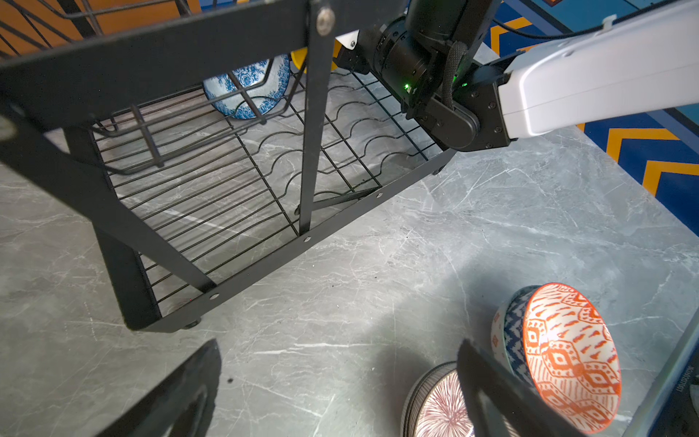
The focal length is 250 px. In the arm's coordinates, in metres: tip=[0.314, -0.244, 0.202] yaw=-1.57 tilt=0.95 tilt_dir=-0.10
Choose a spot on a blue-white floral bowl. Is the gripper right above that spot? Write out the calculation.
Blue-white floral bowl: at (265, 94)
Spot straight below the gripper: (313, 352)
Offset right in the picture ≈ -0.085 m
Offset up in the picture ≈ 0.318 m
Picture right, in the arm's axes = (cos(yaw), sin(yaw)) = (cos(-1.57), sin(-1.57)) = (0.001, -1.000)
Picture up, in the arm's axes = (-sin(yaw), cos(yaw)) = (1.000, 0.001)
Move = offset right × picture right + offset up × picture up = -0.085 × (0.001, -1.000) + 0.318 × (1.000, 0.001) = (0.318, 0.085) m
Target = tip + move = (0.314, -0.244) + (0.318, 0.085) = (0.632, -0.159) m
Distance to move = √(0.318² + 0.085²) = 0.329 m
Lined up (within 0.02 m)? 0.329 ≥ 0.02, so no
